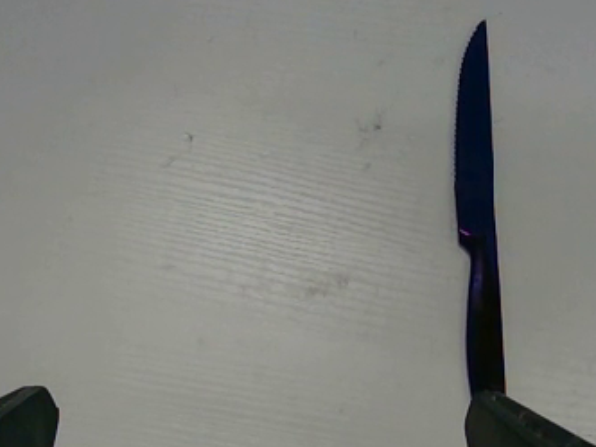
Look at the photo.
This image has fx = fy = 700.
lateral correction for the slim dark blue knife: right
